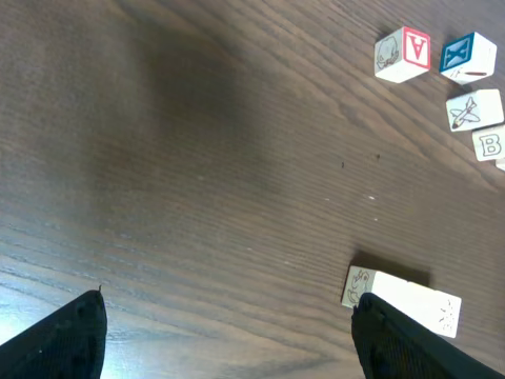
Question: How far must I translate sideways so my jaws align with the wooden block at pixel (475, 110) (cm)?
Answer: Right 21.5 cm

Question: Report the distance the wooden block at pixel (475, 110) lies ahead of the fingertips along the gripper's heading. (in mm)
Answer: 227 mm

